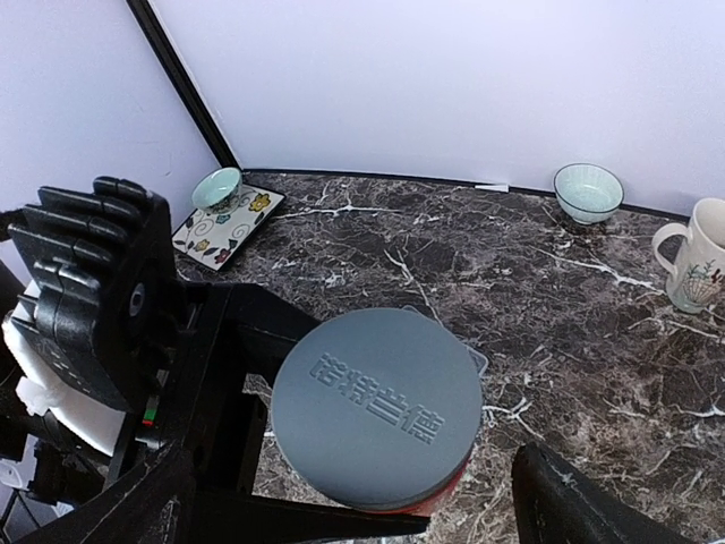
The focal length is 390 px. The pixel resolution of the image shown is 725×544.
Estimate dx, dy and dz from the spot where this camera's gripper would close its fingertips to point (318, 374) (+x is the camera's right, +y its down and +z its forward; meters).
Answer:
(-0.009, -0.027, 0.001)

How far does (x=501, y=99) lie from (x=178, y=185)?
2.293 ft

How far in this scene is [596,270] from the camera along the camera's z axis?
0.480 m

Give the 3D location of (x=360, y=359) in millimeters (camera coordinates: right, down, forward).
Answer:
(2, 22, 95)

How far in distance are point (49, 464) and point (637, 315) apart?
836 millimetres

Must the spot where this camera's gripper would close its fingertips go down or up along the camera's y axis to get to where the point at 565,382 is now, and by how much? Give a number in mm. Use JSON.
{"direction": "down", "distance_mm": 79}

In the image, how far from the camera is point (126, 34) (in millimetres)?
600

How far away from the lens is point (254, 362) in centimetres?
15.2

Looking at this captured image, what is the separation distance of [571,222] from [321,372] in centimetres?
58.0

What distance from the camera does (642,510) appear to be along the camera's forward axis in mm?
283

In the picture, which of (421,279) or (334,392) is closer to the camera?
(334,392)

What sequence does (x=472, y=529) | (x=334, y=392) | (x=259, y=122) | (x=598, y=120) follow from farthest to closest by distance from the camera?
(x=259, y=122)
(x=598, y=120)
(x=472, y=529)
(x=334, y=392)

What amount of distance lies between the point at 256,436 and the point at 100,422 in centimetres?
7.5

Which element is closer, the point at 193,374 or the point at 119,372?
the point at 119,372

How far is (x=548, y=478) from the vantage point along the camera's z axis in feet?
0.246

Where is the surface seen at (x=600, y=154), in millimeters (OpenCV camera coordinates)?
(393, -187, 508)

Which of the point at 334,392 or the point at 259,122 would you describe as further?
the point at 259,122

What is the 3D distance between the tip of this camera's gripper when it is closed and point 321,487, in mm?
18

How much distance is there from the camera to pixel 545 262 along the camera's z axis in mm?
514

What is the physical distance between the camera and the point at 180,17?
0.609 meters

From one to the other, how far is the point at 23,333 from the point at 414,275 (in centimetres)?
53.2

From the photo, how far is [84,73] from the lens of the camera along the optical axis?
55.1cm

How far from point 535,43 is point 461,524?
0.604 meters

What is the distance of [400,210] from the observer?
66.0 cm

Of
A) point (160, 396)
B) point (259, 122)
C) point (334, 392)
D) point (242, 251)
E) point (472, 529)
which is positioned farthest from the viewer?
point (259, 122)

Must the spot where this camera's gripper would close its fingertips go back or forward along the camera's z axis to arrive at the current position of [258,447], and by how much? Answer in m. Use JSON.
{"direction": "forward", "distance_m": 0.065}

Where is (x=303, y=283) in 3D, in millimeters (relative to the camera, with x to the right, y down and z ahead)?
(-78, 18, 618)
